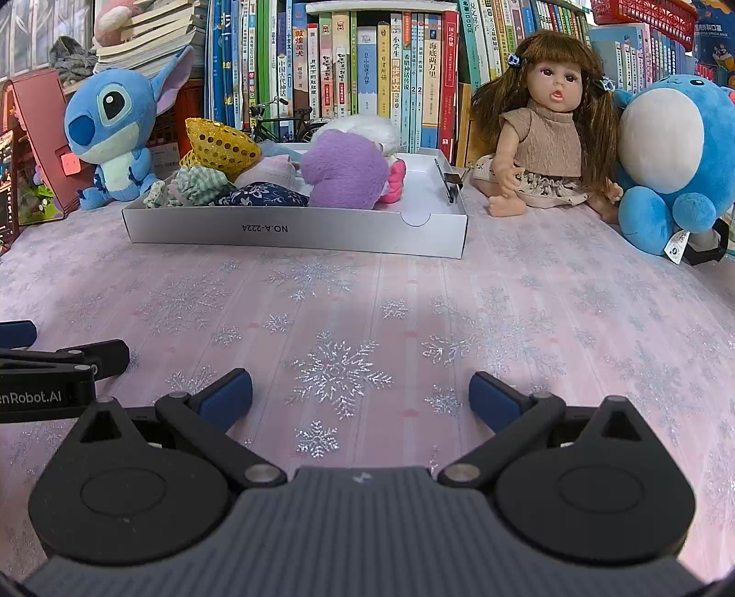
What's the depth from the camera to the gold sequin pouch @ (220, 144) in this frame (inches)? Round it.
It's roughly 11 in from the lens.

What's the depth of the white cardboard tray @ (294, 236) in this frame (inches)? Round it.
It's roughly 10 in from the lens.

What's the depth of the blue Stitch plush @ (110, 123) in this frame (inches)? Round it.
It's roughly 11 in from the lens.

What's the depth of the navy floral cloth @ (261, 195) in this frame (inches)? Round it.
It's roughly 10 in from the lens.

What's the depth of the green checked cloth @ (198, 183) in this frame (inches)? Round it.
It's roughly 11 in from the lens.

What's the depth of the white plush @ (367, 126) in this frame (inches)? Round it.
It's roughly 12 in from the lens.

